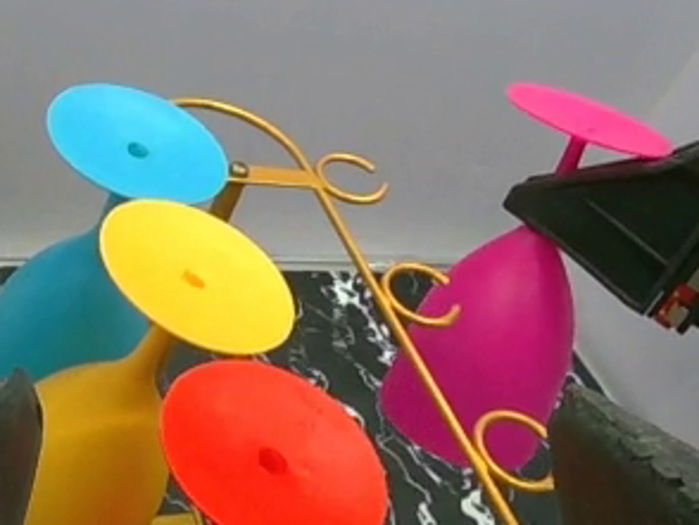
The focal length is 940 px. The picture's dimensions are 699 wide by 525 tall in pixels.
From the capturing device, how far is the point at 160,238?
327 millimetres

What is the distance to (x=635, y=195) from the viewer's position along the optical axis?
389 millimetres

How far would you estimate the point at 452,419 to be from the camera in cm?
41.7

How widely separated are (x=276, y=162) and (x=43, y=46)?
0.802 ft

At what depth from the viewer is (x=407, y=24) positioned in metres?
0.82

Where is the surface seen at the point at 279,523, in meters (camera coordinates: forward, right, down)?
(0.256, -0.020, 0.073)

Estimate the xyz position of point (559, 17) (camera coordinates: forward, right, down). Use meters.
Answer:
(0.877, 0.194, -0.226)

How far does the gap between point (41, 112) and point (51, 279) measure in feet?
1.21

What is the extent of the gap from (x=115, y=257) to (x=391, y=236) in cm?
70.0

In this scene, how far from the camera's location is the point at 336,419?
0.30 meters

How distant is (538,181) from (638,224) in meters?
0.05

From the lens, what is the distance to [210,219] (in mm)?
351

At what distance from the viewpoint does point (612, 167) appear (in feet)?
1.29

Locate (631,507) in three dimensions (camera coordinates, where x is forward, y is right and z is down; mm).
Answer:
(114, 34, 30)

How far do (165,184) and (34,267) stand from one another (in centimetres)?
8.9

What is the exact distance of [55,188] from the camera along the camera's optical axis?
777mm

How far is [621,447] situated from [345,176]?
0.80 m

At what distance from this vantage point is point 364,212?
951mm
